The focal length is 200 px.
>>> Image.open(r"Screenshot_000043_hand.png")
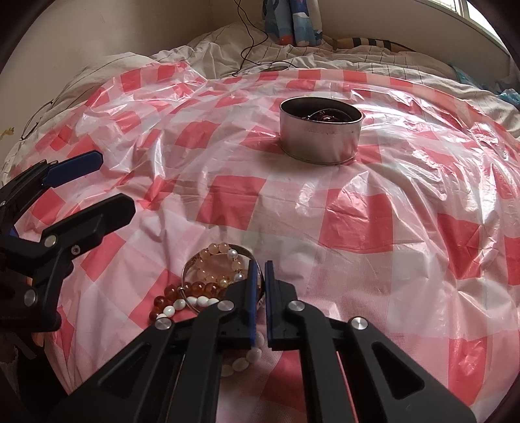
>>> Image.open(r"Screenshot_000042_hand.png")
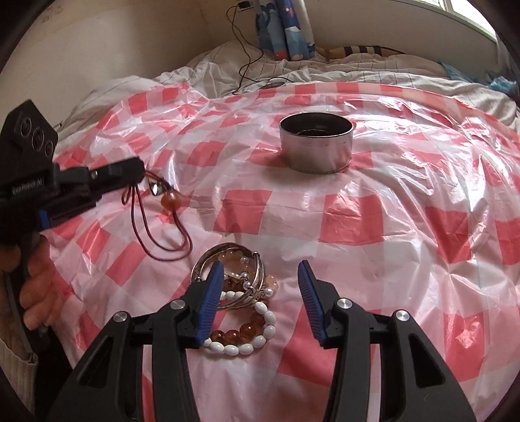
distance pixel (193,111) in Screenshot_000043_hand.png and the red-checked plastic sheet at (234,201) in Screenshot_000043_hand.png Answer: Approx. 9.7 inches.
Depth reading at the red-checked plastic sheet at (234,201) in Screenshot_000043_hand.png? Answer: Approx. 6.9 inches.
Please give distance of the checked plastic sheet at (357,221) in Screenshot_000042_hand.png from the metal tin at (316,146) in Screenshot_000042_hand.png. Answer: Approx. 3.9 inches.
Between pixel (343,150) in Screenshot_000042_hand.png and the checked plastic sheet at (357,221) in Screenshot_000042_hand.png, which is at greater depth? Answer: Pixel (343,150) in Screenshot_000042_hand.png.
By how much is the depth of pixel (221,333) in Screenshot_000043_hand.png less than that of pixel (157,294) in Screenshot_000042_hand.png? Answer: 3.6 inches.
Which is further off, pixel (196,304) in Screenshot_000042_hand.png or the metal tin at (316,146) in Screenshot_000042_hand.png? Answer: The metal tin at (316,146) in Screenshot_000042_hand.png.
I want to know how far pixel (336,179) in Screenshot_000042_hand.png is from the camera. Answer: Approx. 8.3 inches.
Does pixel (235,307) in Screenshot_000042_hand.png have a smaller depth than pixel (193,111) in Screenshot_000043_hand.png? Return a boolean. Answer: True
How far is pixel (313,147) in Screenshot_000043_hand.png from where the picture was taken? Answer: Approx. 7.6 inches.
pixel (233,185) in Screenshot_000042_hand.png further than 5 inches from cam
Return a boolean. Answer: True
